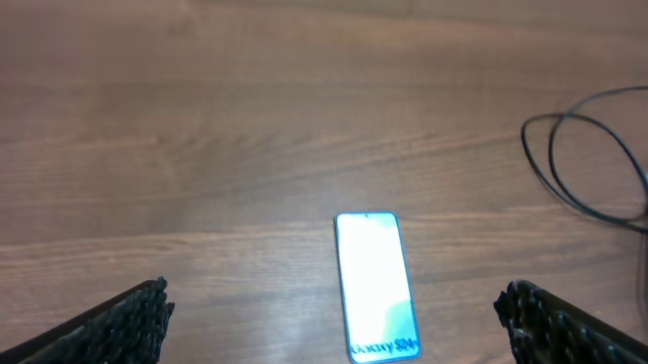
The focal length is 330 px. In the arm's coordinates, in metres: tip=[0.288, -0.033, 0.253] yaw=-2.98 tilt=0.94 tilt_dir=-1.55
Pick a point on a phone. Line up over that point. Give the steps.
Phone: at (377, 293)
Spot straight below the gripper: (273, 333)
Gap right in the image: about 0.109 m
Gap up in the image: about 0.041 m
Image right, in the arm's axes = (cos(yaw), sin(yaw)) = (cos(-2.98), sin(-2.98)) = (-0.987, -0.161)
Image up, in the arm's axes = (-sin(yaw), cos(yaw)) = (0.161, -0.987)
Move = gap right * image right + gap up * image up = 0.109 * (-0.987, -0.161) + 0.041 * (0.161, -0.987) = (-0.101, -0.058) m
Target = tip + move = (0.288, -0.033) + (-0.101, -0.058) = (0.187, -0.091) m
Length of the move = sqrt((-0.101)^2 + (-0.058)^2) = 0.116 m
Lined up already (within 0.02 m)? 0.116 >= 0.02, so no
